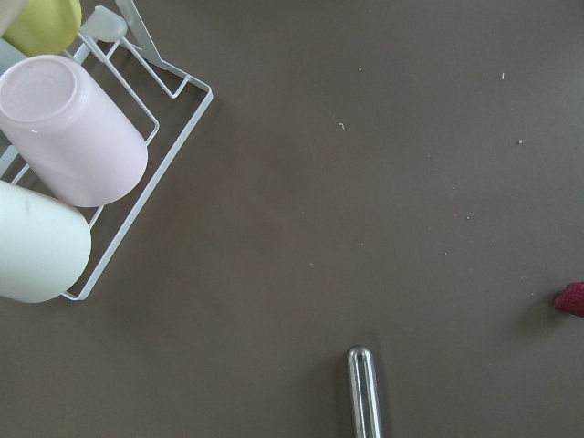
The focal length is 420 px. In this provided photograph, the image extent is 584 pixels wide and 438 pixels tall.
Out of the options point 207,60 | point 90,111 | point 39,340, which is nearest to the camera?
point 90,111

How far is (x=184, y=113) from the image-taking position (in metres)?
0.410

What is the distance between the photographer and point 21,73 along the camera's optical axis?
24.7 cm

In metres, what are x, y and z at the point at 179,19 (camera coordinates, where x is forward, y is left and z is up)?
(0.430, 0.115, 0.205)

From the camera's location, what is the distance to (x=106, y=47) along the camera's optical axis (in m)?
0.420

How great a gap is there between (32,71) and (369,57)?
30.4 cm

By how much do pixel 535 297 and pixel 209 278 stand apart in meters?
0.301

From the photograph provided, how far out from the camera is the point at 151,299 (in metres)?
0.378

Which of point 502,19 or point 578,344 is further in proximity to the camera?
point 502,19

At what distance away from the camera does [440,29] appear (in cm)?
43.9

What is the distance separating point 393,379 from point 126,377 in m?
0.233

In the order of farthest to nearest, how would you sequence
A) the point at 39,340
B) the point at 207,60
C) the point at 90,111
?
the point at 207,60
the point at 39,340
the point at 90,111

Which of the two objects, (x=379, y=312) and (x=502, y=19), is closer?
(x=379, y=312)

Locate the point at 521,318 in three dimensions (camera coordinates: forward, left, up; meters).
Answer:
(0.389, -0.210, -0.089)

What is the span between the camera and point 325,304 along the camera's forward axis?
384 mm

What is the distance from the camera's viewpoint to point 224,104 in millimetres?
415

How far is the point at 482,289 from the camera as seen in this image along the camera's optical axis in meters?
0.392

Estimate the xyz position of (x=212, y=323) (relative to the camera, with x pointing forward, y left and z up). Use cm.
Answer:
(37.7, 7.1, -9.0)

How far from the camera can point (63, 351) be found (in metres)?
0.367

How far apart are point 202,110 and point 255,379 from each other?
0.253m

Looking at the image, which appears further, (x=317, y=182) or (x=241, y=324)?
(x=317, y=182)

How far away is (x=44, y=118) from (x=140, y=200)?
15.3 centimetres

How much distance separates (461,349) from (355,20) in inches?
13.32
